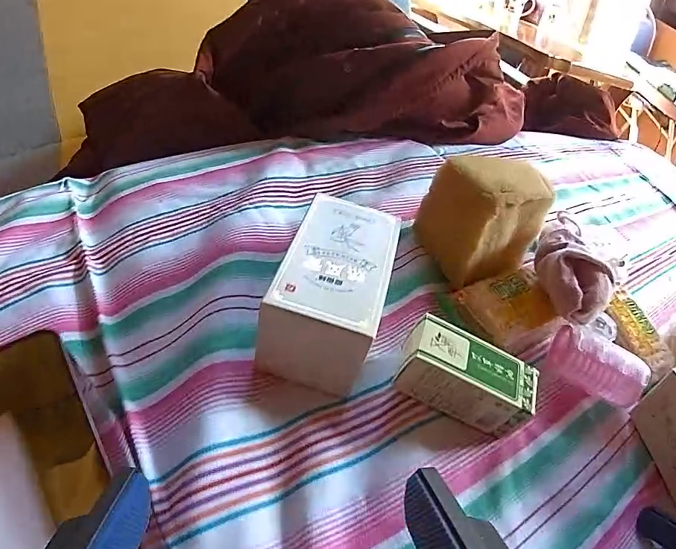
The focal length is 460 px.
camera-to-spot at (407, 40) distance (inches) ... 15.3
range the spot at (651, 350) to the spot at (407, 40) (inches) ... 13.0
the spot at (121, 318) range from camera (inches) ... 9.5
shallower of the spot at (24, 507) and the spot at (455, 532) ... spot at (455, 532)
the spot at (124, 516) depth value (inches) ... 3.3
